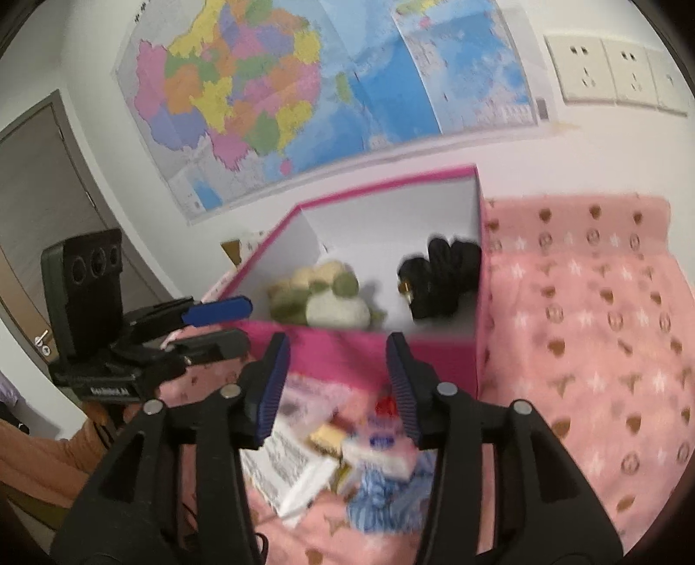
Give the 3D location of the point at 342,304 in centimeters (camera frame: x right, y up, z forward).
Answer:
(0.5, -3.3, 27.7)

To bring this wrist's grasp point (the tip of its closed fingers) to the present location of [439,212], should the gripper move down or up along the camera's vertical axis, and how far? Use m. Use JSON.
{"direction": "up", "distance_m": 0.117}

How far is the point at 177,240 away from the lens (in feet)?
3.039

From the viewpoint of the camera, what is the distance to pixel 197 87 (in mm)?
393

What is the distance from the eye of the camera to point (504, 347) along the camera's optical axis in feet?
0.697

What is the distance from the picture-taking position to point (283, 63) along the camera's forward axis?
1.009ft

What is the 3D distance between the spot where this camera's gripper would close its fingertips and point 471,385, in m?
0.108

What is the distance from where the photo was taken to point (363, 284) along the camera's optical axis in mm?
376

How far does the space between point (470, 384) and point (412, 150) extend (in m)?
0.300

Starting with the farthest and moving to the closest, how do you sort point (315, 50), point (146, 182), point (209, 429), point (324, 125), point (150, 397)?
point (146, 182), point (324, 125), point (315, 50), point (150, 397), point (209, 429)

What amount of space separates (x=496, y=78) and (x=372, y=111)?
0.174 metres

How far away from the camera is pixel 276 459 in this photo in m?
0.190

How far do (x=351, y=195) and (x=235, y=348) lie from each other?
0.295 metres

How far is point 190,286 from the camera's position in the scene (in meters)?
1.206

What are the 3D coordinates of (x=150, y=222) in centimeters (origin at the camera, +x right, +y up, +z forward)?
(-83.8, 22.3, 97.3)

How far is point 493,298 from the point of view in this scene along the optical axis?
260 mm

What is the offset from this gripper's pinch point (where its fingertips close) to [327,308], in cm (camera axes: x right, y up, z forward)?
(-1.1, -0.1, 15.1)

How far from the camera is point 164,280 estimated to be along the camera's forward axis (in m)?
1.323

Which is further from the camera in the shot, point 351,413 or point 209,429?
point 351,413

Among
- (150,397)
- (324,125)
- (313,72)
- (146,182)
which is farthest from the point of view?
(146,182)

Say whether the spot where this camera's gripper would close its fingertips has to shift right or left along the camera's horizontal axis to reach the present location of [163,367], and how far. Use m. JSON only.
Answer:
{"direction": "left", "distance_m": 0.098}

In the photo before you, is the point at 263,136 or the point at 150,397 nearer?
the point at 150,397

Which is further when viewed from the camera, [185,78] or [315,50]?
[185,78]

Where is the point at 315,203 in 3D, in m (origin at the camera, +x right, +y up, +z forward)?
(-0.035, 0.111, 0.420)

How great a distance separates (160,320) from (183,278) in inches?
46.33

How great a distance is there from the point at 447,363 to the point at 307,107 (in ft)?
1.257

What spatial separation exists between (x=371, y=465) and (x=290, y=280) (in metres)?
0.309
